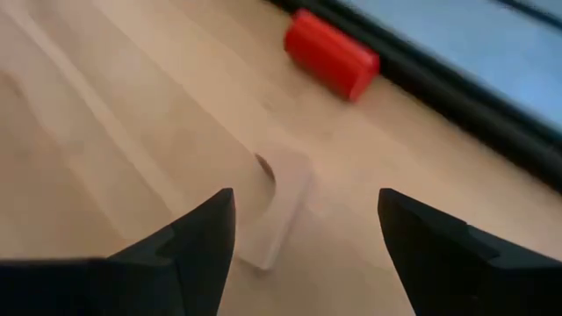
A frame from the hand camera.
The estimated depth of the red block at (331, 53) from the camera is 17.7 cm.
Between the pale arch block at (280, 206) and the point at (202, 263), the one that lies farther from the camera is the pale arch block at (280, 206).
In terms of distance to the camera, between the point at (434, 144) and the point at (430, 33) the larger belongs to the point at (430, 33).
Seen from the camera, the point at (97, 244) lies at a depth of 17.6 cm.
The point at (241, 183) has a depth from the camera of 18.0 cm.
